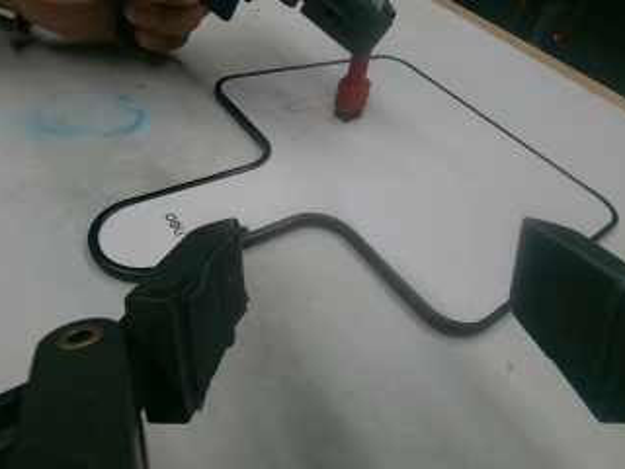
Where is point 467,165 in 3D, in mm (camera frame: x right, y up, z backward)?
(90, 40, -240)

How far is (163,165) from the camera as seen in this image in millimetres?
203

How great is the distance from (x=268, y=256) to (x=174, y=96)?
12.6 cm

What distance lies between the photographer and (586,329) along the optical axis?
0.242 ft

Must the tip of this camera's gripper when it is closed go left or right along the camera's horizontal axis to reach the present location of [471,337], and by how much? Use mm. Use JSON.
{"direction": "right", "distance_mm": 45}

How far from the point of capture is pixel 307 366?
14.3 centimetres

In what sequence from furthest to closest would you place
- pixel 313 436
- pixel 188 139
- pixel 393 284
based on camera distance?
pixel 188 139 > pixel 393 284 > pixel 313 436

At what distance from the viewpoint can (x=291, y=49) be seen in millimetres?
313

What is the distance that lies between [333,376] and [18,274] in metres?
0.113

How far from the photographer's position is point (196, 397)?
74 millimetres

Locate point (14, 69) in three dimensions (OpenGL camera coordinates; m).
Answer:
(-0.157, 0.088, -0.236)

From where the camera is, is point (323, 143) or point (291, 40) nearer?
point (323, 143)

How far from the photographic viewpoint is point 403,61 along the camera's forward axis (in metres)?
0.327

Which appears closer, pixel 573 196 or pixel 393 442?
pixel 393 442

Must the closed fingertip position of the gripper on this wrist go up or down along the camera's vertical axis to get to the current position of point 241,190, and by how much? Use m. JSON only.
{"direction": "up", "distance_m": 0.026}

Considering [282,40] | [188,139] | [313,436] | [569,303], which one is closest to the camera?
[569,303]

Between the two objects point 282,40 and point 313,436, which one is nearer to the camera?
point 313,436

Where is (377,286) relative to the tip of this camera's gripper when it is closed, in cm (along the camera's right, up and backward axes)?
(0.9, -1.5, -6.1)

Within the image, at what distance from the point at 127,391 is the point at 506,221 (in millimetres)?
199

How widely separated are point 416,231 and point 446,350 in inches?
2.31

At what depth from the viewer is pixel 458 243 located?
19.3 centimetres

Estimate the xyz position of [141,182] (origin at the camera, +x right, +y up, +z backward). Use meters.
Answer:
(-0.074, 0.023, -0.192)

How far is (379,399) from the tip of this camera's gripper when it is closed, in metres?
0.056

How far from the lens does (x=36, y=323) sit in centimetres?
14.1

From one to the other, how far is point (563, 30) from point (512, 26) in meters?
0.278

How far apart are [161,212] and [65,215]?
3.6 centimetres

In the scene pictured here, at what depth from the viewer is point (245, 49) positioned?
300 millimetres
